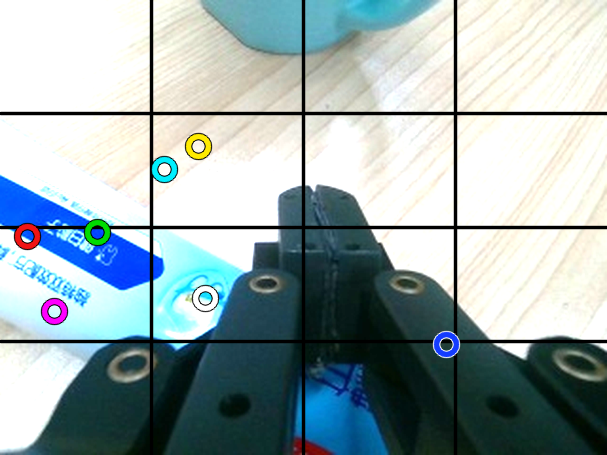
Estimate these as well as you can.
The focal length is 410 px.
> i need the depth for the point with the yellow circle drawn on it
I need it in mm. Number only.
144
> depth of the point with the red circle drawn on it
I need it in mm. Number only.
97
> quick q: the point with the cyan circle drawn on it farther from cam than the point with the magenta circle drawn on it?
Yes
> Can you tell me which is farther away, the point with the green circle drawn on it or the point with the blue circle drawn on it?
point with the green circle drawn on it
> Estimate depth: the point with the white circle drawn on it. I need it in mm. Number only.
92
